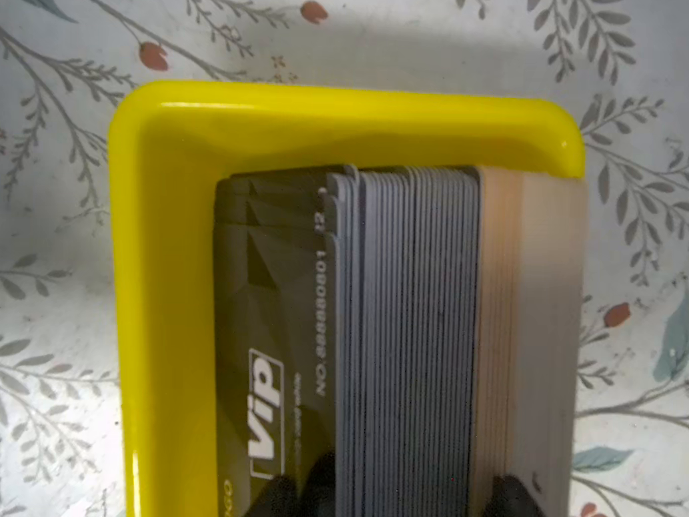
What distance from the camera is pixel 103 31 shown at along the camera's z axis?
0.410 ft

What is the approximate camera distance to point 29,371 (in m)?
0.135

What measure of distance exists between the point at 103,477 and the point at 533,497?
119 mm

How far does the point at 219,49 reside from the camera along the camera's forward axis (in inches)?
4.95

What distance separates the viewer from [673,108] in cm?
12.8

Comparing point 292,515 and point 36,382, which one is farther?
point 36,382

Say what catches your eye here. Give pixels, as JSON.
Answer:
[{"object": "yellow tray", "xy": [333, 119]}]

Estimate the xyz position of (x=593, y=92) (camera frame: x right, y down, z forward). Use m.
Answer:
(0.076, -0.048, 0.128)

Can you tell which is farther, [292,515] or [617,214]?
[617,214]

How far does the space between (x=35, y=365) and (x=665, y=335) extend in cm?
19.0

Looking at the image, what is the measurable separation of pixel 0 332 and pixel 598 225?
17.4 centimetres

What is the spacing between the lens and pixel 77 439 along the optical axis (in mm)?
138

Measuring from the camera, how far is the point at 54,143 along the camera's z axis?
128 mm

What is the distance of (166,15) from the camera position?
12.5 centimetres

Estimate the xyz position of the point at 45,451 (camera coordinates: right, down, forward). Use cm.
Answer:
(-8.2, 5.0, 13.8)

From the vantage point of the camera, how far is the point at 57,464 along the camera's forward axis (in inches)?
5.46

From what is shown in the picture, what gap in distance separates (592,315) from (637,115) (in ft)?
0.198
